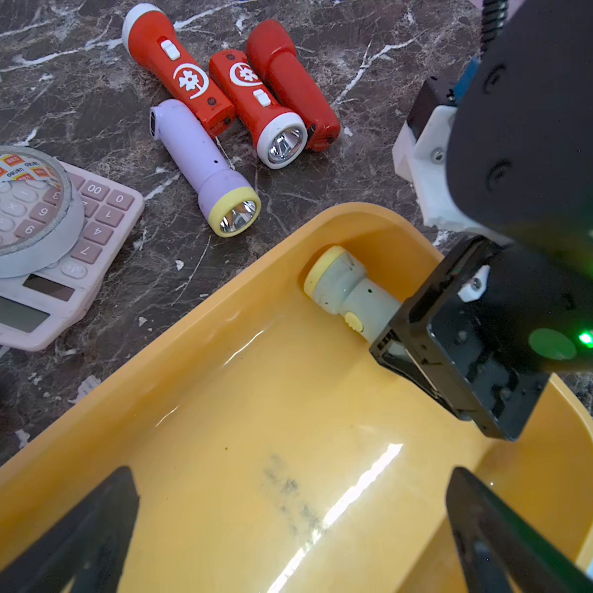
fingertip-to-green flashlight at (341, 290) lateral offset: Right by 37 mm
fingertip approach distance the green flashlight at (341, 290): 158 mm
